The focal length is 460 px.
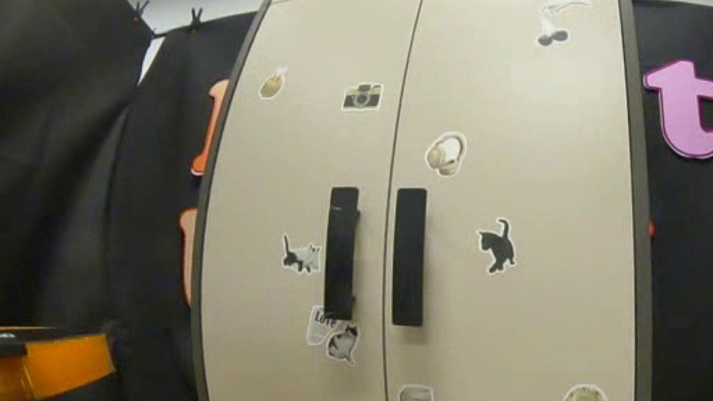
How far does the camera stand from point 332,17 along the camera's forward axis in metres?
0.582

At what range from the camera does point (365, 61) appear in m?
0.530

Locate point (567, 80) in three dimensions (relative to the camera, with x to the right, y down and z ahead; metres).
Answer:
(0.217, -0.152, 0.424)

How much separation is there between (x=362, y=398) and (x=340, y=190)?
24.1 cm

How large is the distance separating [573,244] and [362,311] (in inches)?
8.87

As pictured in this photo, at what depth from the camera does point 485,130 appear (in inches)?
17.42

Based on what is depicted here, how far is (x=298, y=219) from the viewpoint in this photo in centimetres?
50.0

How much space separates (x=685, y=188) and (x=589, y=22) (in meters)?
0.564

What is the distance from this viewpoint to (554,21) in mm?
452

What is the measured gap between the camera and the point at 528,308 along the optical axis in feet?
1.257

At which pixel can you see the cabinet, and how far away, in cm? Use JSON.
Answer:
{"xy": [424, 247], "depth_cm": 43.5}

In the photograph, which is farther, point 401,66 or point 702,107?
point 702,107

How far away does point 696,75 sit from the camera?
0.781 meters

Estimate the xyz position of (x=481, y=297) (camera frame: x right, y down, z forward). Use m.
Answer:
(0.115, 0.105, 0.402)

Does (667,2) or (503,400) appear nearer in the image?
(503,400)

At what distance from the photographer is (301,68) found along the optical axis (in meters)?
0.566

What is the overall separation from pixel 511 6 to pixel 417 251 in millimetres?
355

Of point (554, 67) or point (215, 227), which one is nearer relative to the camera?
point (554, 67)
